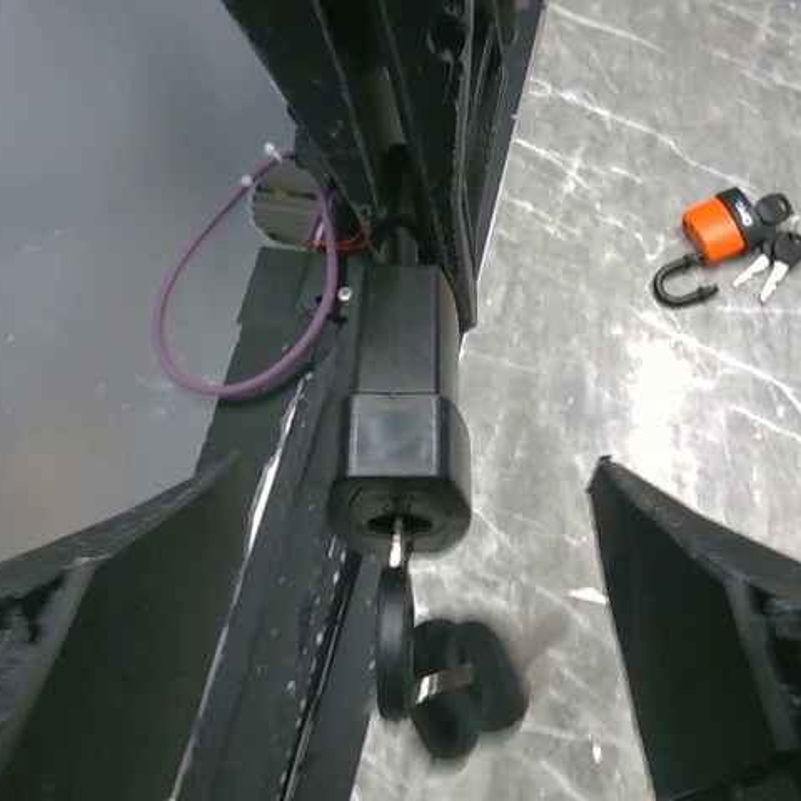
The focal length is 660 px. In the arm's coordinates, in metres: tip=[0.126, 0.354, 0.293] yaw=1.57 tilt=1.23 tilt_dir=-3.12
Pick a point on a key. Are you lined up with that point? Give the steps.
Key: at (790, 246)
Going straight down, the gripper lands at: (418, 478)
Gap right in the image ~ 0.227 m
Gap up in the image ~ 0.223 m
Image right, in the arm's axes = (cos(yaw), sin(yaw)) = (cos(1.57), sin(1.57)) = (0.001, 1.000)
Image up, in the arm's axes = (-sin(yaw), cos(yaw)) = (-1.000, 0.001)
Move = gap right * image right + gap up * image up = 0.227 * (0.001, 1.000) + 0.223 * (-1.000, 0.001) = (-0.223, 0.227) m
Goal = tip + move = (0.126, 0.354) + (-0.223, 0.227) = (-0.097, 0.581) m
Length of the move = sqrt((-0.223)**2 + 0.227**2) = 0.318 m
Lined up (within 0.02 m)? 0.318 >= 0.02, so no
